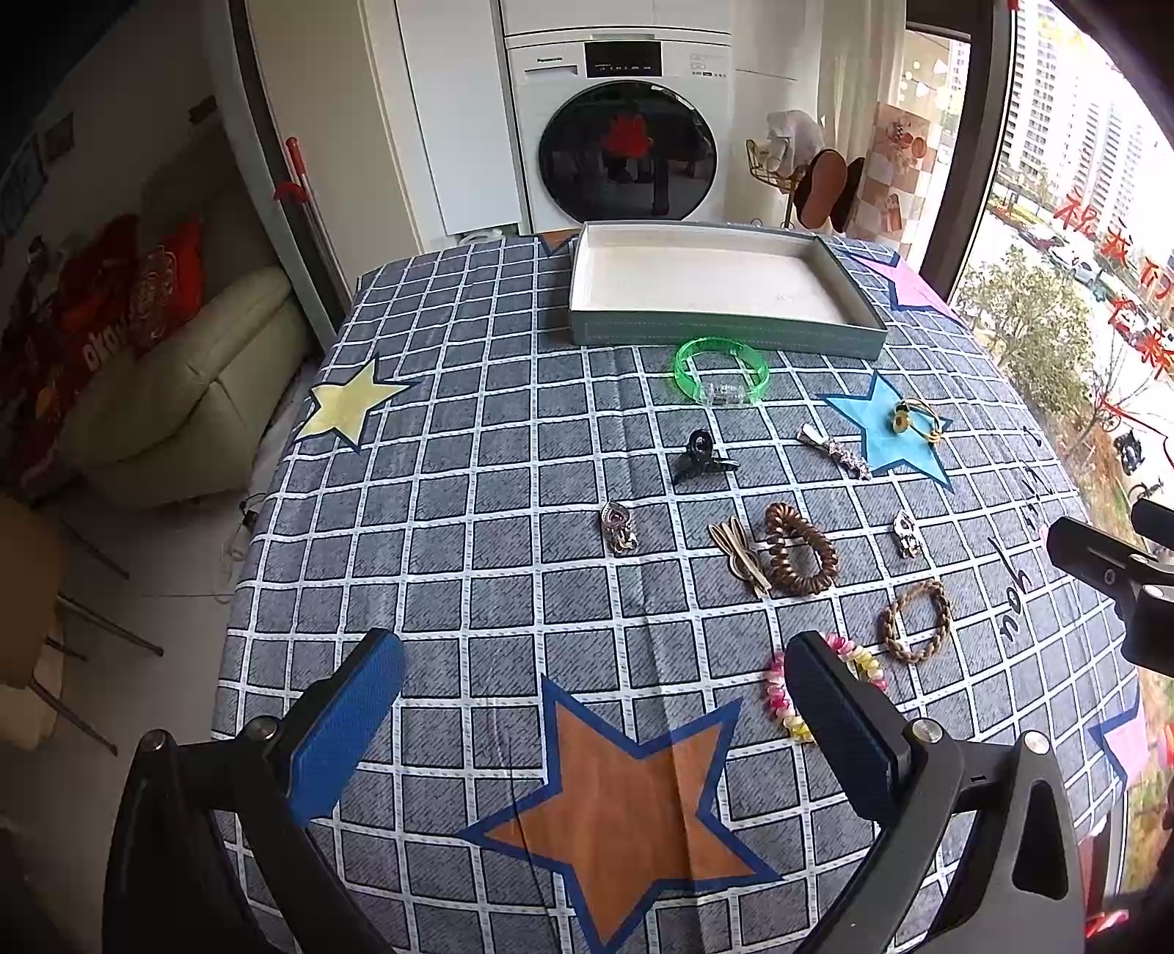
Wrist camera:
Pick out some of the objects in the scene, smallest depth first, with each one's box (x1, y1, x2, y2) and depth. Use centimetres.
1. colorful beaded bracelet: [766, 633, 888, 743], 20.8 cm
2. brown braided hair tie: [880, 579, 953, 666], 23.1 cm
3. silver hair clip: [892, 510, 922, 558], 24.7 cm
4. brown braided hair tie: [765, 503, 839, 596], 26.2 cm
5. silver hair clip: [600, 501, 638, 555], 26.8 cm
6. black hair claw clip: [672, 429, 739, 486], 28.2 cm
7. silver hair clip: [796, 423, 872, 480], 30.2 cm
8. green plastic headband: [672, 337, 769, 405], 32.9 cm
9. green rectangular tray: [569, 221, 887, 360], 43.1 cm

